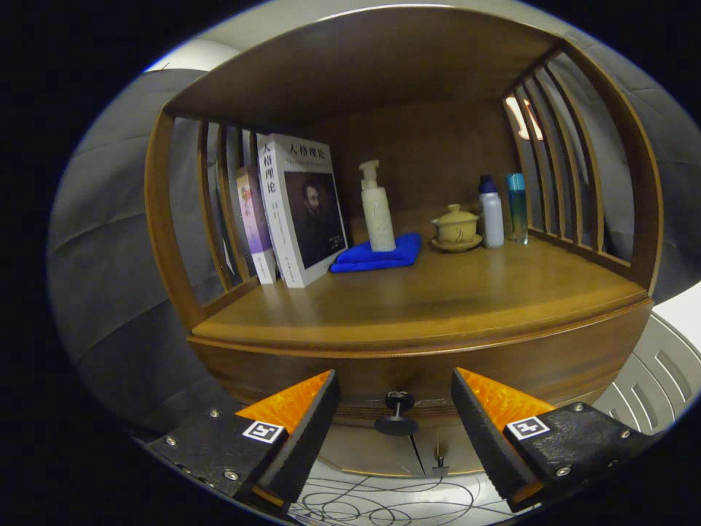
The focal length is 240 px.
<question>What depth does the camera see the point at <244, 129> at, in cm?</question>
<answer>approximately 38.0 cm</answer>
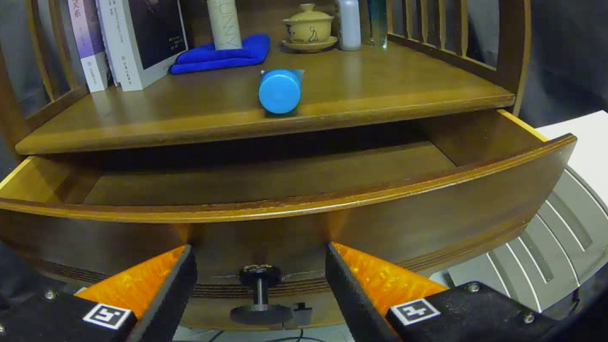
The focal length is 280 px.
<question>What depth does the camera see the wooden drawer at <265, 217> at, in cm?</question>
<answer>approximately 12.4 cm</answer>
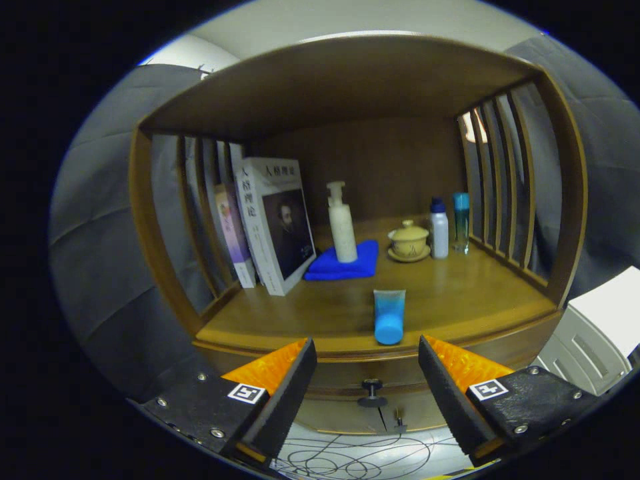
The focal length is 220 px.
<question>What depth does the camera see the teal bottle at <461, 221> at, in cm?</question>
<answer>approximately 36.5 cm</answer>
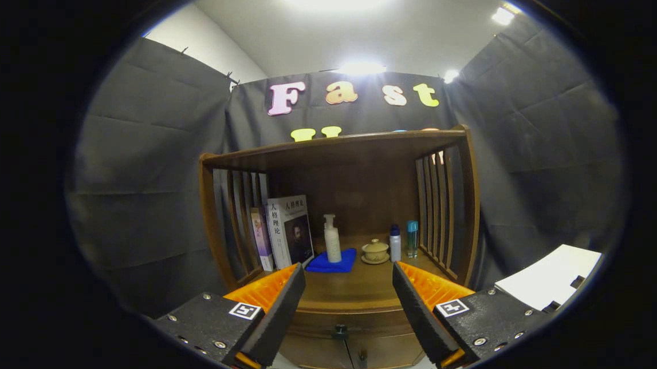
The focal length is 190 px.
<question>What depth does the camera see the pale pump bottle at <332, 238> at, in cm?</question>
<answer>approximately 53.6 cm</answer>
